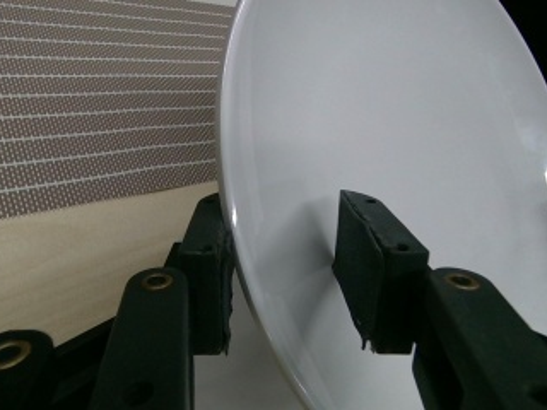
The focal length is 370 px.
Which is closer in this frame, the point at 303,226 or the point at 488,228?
the point at 303,226

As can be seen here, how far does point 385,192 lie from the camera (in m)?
0.140

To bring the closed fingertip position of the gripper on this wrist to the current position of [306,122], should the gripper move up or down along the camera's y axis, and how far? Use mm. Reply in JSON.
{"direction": "up", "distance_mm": 32}

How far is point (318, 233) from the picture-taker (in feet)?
0.340

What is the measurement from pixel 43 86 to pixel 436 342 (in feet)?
0.668

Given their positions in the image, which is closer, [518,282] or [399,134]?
[399,134]

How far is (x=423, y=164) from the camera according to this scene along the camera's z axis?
15.8 cm

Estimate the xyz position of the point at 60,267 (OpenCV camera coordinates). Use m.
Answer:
(-0.087, 0.026, 0.147)

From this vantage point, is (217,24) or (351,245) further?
(217,24)

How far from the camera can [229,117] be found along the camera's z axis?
0.092 metres

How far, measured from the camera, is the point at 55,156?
0.168 m

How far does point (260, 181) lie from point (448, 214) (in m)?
0.105

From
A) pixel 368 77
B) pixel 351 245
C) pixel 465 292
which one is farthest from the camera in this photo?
pixel 368 77

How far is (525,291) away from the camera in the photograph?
173 millimetres

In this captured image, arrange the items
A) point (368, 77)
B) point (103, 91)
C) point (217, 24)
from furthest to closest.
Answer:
point (217, 24)
point (103, 91)
point (368, 77)

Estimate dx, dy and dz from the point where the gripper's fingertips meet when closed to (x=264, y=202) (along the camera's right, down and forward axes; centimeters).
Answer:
(-0.7, -0.8, -1.9)

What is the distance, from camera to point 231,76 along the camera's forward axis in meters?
0.094

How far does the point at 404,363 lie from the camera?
106 mm

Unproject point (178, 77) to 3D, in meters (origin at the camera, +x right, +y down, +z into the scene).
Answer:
(-0.060, -0.080, 0.231)

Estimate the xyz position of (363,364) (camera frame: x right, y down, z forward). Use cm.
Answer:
(2.3, 4.2, 9.8)

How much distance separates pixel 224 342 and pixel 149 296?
0.024m

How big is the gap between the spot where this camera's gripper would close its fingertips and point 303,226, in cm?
1.4

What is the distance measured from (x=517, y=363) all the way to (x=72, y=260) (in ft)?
0.503

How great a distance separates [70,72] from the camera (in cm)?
19.4

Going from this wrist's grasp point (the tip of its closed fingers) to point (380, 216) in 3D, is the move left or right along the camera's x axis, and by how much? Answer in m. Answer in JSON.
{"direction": "right", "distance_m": 0.020}

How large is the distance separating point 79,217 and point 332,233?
0.115 metres
